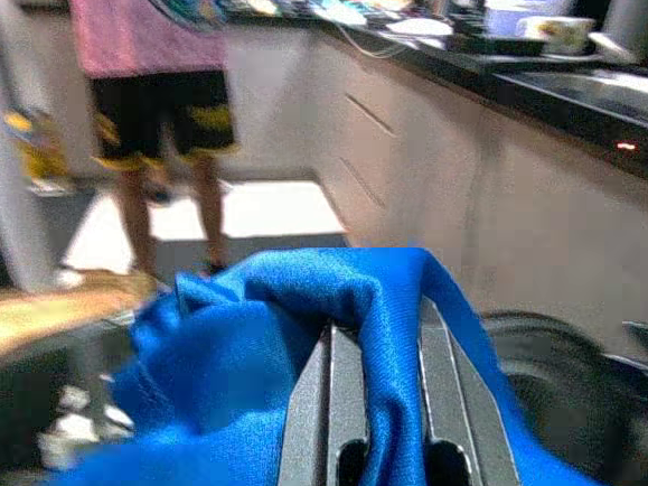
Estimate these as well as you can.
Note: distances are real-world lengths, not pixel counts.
**Q: distance between the spot at pixel (x=556, y=390) and the spot at pixel (x=393, y=401)?**
~55.7 cm.

**Say which is nearer to the lens: the spot at pixel (x=228, y=302) or the spot at pixel (x=120, y=20).**
The spot at pixel (x=228, y=302).

**Along the viewing direction, how far away is the spot at pixel (x=556, y=390)?**
~53.8 cm.

**How far does the spot at pixel (x=228, y=302) sit from the spot at pixel (x=228, y=380)?**
~2.0 cm.

